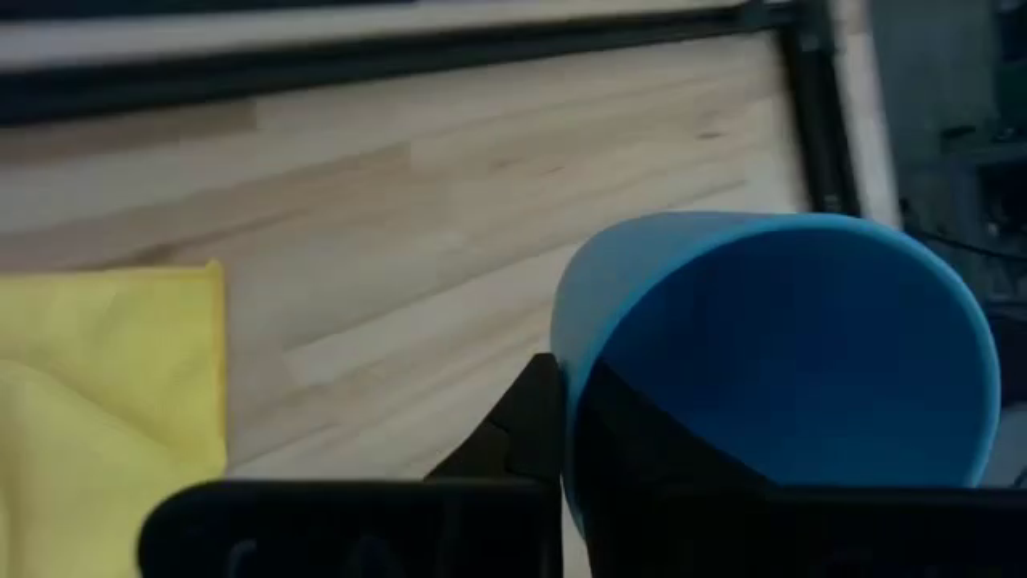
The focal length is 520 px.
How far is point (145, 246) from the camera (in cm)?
24.7
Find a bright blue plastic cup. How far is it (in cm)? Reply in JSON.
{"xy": [793, 328], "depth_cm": 13.7}
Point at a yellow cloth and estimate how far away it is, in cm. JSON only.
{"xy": [113, 336], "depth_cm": 23.6}
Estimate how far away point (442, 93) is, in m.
0.326
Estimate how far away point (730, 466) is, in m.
0.062
